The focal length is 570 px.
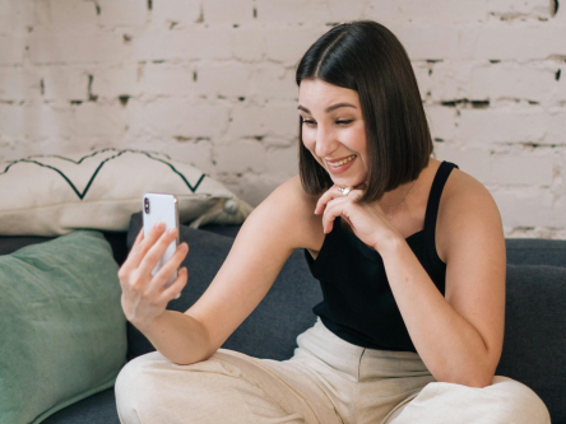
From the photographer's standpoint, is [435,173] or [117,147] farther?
[117,147]

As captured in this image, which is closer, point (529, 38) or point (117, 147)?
point (529, 38)

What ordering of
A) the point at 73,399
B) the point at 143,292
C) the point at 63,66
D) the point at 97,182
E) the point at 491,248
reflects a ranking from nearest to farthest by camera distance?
the point at 143,292, the point at 491,248, the point at 73,399, the point at 97,182, the point at 63,66

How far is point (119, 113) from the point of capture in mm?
1922

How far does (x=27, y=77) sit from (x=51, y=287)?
3.29 feet

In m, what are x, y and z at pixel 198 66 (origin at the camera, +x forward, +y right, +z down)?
(1.85, -0.27, -0.47)

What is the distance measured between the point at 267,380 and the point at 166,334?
0.22 meters

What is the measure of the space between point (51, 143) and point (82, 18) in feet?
1.42

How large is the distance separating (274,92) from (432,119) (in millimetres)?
499

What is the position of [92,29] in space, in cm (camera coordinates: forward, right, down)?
(190, -63, -60)

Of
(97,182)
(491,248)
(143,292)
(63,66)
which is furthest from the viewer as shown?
(63,66)

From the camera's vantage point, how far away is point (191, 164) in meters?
1.77

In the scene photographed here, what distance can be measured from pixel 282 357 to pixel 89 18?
129 centimetres

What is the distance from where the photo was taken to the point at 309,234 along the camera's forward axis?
1.15 metres

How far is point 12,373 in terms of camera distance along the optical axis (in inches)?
42.4

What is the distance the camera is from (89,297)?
4.38ft

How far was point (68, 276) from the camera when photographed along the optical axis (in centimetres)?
133

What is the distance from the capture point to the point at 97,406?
3.95ft

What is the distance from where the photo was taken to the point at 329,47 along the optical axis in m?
1.00

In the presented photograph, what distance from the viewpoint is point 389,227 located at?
979 mm

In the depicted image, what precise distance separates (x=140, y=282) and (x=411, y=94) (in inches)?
22.2

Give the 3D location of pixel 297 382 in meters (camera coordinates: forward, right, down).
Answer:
(1.10, 0.03, 0.33)

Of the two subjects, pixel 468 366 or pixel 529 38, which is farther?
pixel 529 38
